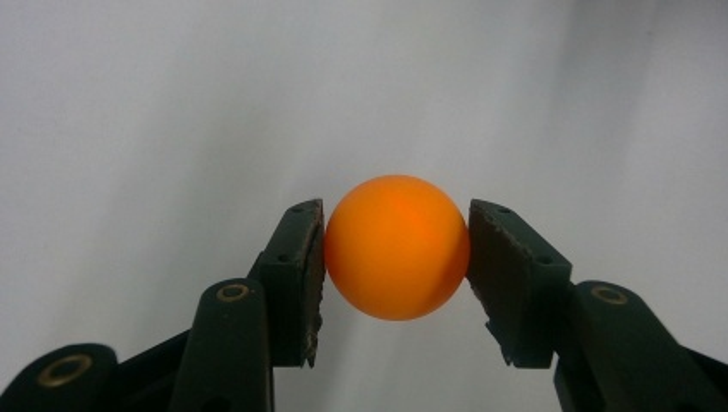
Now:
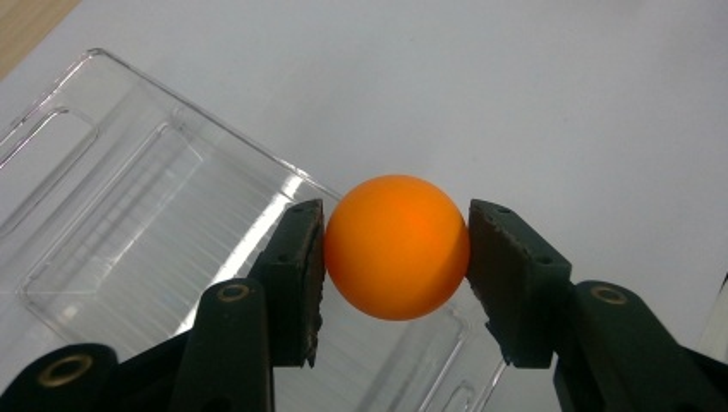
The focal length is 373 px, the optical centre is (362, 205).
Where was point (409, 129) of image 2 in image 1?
out of view
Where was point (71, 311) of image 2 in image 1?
out of view
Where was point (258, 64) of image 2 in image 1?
out of view
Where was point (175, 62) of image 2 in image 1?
out of view
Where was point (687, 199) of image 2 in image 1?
out of view
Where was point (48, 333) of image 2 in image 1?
out of view
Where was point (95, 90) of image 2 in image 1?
out of view
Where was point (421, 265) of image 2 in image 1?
moved
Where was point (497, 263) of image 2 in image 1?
on the gripper
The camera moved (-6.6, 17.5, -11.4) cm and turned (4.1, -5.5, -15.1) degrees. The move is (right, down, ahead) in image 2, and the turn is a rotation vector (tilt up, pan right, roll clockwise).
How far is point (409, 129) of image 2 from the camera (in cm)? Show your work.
In image 1: out of view, so can't triangulate
Estimated depth ≈ 25.8 cm
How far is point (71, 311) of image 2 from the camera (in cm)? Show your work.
In image 1: out of view, so can't triangulate
Estimated depth ≈ 23.0 cm
